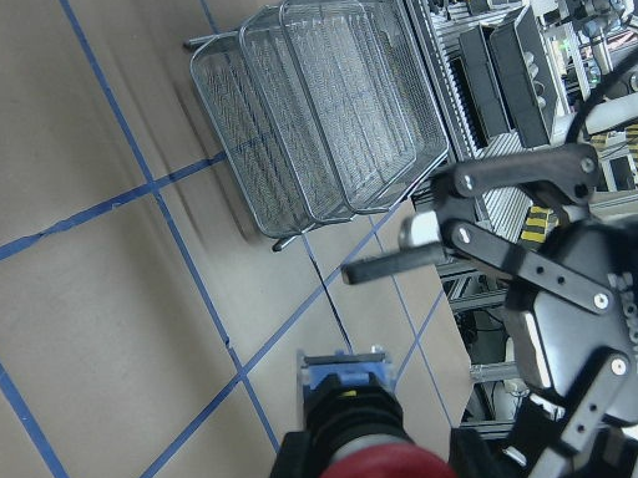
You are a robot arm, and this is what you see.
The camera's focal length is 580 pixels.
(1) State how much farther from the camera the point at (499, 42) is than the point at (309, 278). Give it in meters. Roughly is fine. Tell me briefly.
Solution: Roughly 1.00 m.
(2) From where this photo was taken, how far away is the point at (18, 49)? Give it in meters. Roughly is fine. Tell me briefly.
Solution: 0.53 m.
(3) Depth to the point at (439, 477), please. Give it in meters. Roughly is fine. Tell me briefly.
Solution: 0.12 m or so.
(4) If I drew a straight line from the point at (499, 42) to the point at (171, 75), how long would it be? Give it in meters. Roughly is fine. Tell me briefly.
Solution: Approximately 1.45 m.
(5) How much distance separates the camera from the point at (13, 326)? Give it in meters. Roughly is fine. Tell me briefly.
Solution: Roughly 0.47 m.
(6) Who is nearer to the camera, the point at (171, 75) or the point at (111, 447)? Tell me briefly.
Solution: The closer one is the point at (111, 447).
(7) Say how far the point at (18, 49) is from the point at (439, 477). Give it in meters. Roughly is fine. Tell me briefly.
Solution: Around 0.55 m, point to point.
